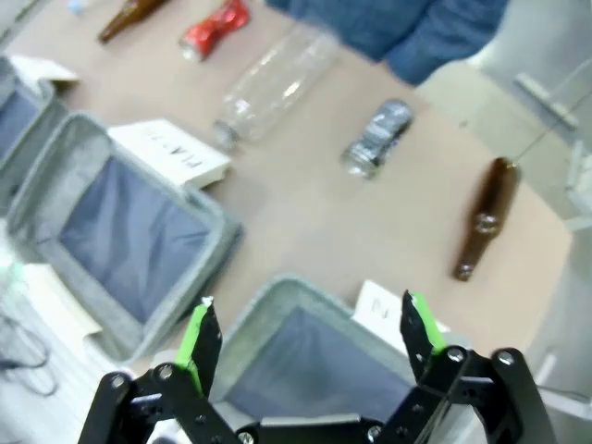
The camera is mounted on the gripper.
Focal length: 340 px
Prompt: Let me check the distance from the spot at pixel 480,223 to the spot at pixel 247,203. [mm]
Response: 319 mm.

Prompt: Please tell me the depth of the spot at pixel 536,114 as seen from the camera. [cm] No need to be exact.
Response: 153 cm.

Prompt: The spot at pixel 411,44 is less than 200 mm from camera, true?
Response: No.

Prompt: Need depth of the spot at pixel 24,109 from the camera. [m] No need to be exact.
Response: 0.47 m.

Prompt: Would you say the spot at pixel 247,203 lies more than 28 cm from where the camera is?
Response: Yes.

